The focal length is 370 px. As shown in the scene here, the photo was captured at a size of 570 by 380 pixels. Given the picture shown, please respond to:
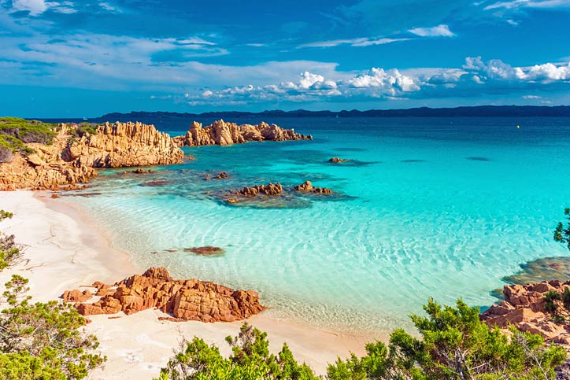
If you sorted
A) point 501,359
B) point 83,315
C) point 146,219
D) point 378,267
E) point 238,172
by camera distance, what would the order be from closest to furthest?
point 501,359 < point 83,315 < point 378,267 < point 146,219 < point 238,172

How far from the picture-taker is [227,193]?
30.6 metres

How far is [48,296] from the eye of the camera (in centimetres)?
1270

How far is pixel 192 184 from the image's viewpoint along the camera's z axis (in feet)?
114

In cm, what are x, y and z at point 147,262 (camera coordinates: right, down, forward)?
(-614, 324, 1654)

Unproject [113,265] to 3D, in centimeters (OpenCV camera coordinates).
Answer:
(-742, 328, 1604)

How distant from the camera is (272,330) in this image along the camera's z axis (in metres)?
11.3

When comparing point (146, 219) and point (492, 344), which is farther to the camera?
point (146, 219)

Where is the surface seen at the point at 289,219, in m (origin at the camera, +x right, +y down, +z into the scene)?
(0.27, 1.81, 22.88)

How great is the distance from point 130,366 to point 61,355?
284 cm

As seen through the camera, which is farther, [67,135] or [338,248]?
[67,135]

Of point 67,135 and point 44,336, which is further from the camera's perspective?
point 67,135

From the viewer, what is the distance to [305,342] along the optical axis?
10736mm

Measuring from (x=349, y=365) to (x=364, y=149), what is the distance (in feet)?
203

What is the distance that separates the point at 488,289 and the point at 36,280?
16952 mm

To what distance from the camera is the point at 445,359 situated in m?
6.56

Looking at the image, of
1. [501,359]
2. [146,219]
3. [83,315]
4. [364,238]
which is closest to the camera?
[501,359]

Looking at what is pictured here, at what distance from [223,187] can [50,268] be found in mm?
18737

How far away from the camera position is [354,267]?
1582cm

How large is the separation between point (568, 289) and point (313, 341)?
6.62m

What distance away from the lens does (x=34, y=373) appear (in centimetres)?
535

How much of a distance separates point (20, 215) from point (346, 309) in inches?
833

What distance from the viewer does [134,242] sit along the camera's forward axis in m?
19.0
